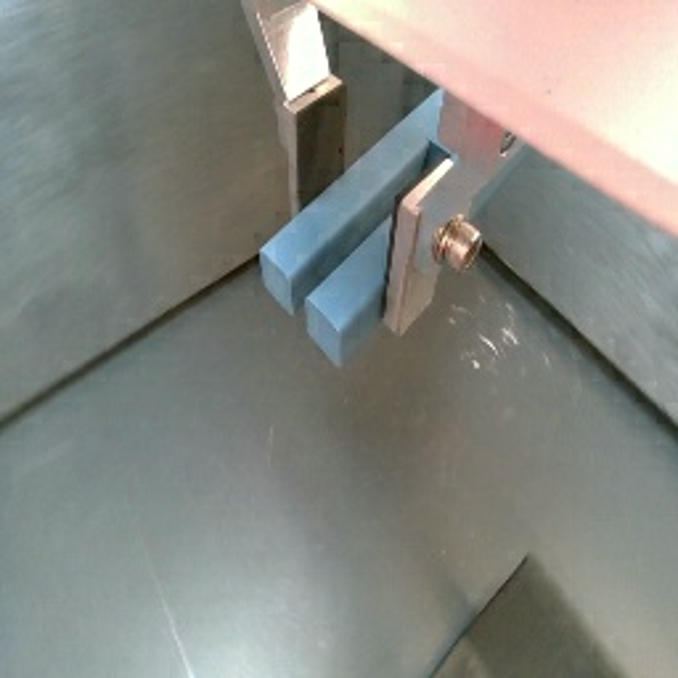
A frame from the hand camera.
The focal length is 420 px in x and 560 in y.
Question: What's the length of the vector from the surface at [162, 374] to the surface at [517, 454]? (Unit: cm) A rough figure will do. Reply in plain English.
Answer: Straight line: 21 centimeters.

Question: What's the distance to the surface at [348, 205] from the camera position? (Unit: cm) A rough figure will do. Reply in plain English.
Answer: The surface at [348, 205] sits about 14 centimeters away.

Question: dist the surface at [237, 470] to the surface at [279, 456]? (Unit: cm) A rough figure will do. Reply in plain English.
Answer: Straight line: 2 centimeters.

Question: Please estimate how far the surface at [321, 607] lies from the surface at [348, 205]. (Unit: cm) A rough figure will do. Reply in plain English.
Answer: Best guess: 14 centimeters.

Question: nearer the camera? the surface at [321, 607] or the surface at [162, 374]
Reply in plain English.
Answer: The surface at [321, 607], by the look of it.

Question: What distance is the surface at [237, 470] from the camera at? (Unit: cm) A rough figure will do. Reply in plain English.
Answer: It's about 22 centimeters away.

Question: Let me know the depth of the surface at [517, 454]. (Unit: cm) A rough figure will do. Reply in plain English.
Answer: The camera is 22 centimeters from the surface at [517, 454].

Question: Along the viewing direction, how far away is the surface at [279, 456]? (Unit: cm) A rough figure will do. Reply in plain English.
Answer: Around 22 centimeters.

